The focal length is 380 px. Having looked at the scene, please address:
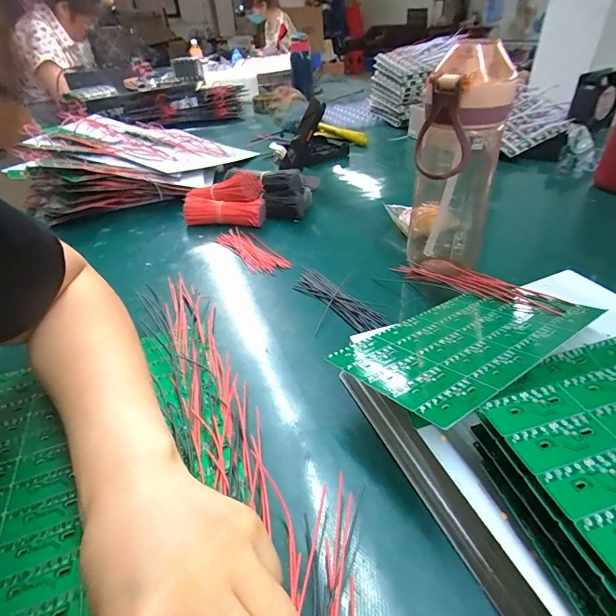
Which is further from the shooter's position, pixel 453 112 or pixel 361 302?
pixel 361 302

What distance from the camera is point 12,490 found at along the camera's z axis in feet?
0.81

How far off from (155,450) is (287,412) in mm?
110

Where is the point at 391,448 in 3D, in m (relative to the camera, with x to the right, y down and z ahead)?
(0.057, 0.096, 0.258)

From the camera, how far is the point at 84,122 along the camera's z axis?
0.69m

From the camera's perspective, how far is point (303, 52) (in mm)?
1309

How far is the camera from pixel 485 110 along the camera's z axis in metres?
0.32

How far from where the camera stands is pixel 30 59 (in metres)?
1.55

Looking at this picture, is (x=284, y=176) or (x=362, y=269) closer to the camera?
(x=362, y=269)

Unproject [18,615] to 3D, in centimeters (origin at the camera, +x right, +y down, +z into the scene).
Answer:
(-14.7, 15.6, 19.2)

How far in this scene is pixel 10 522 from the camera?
229 millimetres

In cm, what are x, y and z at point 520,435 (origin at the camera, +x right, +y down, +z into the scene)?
(10.2, 6.1, 18.0)

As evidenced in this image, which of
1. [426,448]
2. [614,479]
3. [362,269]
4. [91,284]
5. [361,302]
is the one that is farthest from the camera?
[362,269]

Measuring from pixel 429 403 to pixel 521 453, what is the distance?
0.05 meters

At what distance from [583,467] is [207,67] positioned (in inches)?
103.80

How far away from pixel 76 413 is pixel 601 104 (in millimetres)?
1064

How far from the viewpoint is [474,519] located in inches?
7.64

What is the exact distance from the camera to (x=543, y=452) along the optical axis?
17.3 cm

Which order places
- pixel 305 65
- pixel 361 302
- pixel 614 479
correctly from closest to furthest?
pixel 614 479 → pixel 361 302 → pixel 305 65

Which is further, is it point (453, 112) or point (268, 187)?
point (268, 187)

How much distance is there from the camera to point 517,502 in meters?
0.18

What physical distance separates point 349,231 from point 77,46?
1819mm

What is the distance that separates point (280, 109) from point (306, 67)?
33.6cm
